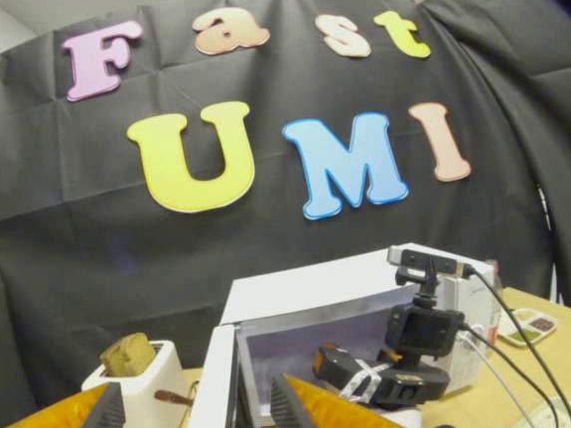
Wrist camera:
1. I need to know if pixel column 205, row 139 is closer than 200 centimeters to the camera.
Yep
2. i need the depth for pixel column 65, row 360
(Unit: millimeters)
659 millimeters
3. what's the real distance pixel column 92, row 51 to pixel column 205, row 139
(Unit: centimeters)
61 centimeters
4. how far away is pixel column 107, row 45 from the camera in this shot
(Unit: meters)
0.89 meters
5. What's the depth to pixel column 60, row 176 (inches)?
29 inches
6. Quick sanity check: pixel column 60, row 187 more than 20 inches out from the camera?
Yep
